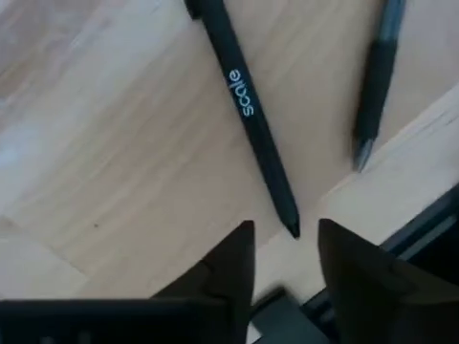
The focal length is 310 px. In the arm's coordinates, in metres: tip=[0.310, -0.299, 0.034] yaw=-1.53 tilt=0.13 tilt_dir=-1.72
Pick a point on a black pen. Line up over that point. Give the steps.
Black pen: pixel (383, 47)
Spot straight below the gripper: (268, 190)
Offset right in the image ≈ 0.046 m
Offset up in the image ≈ 0.060 m
Image right, in the arm's axes = (cos(yaw), sin(yaw)) = (cos(-1.53), sin(-1.53)) = (0.041, -0.999)
Image up, in the arm's axes = (-sin(yaw), cos(yaw)) = (0.999, 0.041)
Move = offset right × image right + offset up × image up = 0.046 × (0.041, -0.999) + 0.060 × (0.999, 0.041) = (0.062, -0.043) m
Goal = tip + move = (0.310, -0.299) + (0.062, -0.043) = (0.372, -0.342) m
Length of the move = √(0.062² + (-0.043)²) = 0.075 m
Already lined up (within 0.02 m)? 0.075 ≥ 0.02, so no
